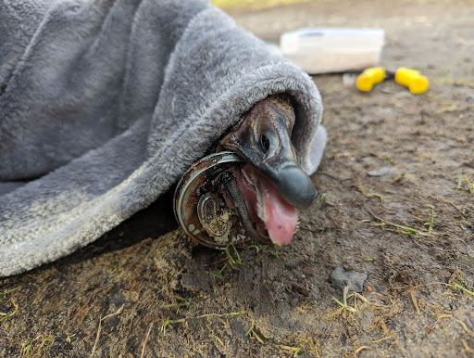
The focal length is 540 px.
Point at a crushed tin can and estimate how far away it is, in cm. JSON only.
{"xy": [209, 201], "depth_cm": 39.0}
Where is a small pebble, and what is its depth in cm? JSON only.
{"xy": [347, 279], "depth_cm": 39.7}
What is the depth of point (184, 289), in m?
0.405
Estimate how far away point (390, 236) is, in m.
0.422
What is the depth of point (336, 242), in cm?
42.4
